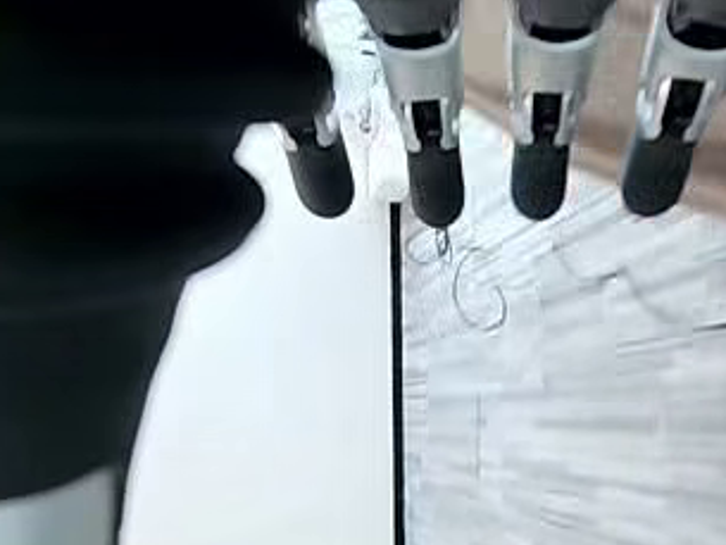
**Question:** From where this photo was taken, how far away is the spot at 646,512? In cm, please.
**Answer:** 103.4

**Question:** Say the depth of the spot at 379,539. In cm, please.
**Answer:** 215.6

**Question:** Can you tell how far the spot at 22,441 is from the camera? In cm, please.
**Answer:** 6.7

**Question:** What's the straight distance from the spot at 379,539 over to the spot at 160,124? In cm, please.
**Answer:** 224.0

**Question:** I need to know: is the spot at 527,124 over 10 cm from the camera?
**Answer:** yes

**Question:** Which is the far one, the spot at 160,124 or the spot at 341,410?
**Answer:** spot at 341,410

